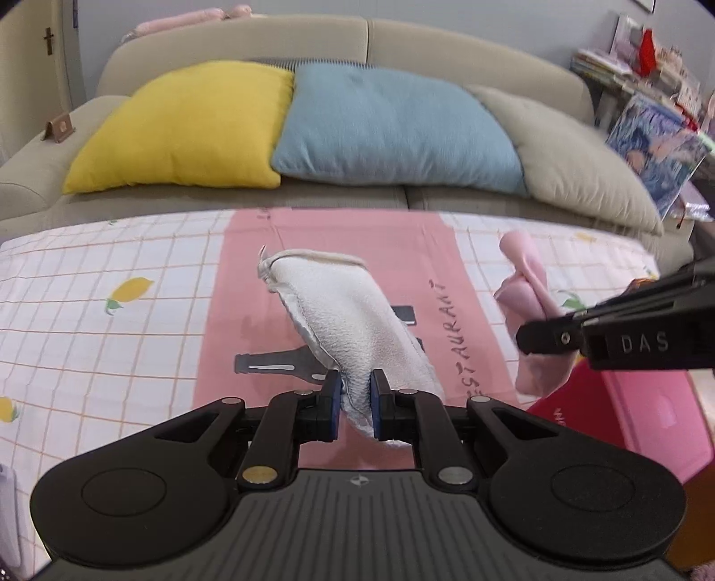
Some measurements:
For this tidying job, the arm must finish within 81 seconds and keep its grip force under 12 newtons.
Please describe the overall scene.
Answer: A black gripper reaches over a table with a lemon-patterned cover and a pink strip across it, where a white cloth lies in the middle. A twisted pink cloth and a pinkish-red box are on the right. Behind the table is a beige sofa with yellow, blue and beige cushions.
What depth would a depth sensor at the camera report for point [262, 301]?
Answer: Maybe 12.9 inches.
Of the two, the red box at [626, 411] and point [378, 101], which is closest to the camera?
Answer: Going with the red box at [626, 411].
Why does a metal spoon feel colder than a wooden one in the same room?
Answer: Metal carries heat away from your hand faster than wood does.
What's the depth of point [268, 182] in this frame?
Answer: Around 17.5 inches.
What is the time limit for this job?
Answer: 81 seconds
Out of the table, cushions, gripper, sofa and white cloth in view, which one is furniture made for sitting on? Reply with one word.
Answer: Sofa
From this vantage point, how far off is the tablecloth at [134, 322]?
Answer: Close to 11.5 inches.
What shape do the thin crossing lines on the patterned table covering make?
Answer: The lines cross to make a grid of small four-sided boxes.
